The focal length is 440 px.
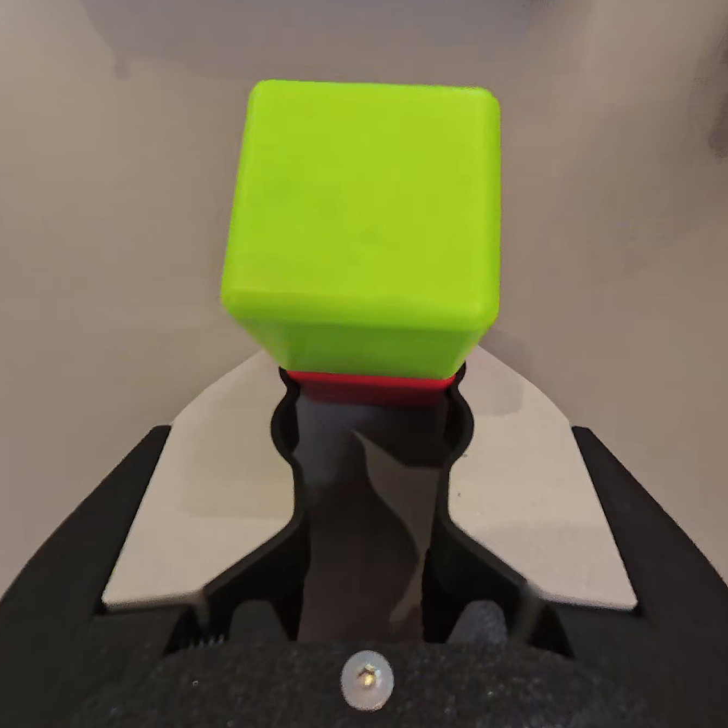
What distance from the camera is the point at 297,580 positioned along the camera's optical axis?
0.076 meters

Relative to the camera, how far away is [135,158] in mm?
172

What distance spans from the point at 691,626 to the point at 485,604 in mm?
27

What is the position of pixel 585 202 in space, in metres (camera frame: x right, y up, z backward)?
(0.080, 0.058, -0.157)

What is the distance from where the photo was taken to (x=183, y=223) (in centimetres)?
16.4

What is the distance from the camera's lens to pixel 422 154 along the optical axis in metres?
0.069

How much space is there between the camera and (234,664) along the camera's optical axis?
0.050 m

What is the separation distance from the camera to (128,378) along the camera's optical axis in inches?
5.94

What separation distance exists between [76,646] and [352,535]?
8.7 centimetres

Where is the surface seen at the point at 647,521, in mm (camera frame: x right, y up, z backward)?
(47, -26, -70)

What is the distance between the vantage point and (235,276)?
65 millimetres

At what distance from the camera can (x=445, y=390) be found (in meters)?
0.114

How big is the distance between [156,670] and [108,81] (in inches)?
8.42

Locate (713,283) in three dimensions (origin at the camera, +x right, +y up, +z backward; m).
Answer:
(0.119, 0.027, -0.147)

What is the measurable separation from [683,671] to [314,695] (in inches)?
1.75

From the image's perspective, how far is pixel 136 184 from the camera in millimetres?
170
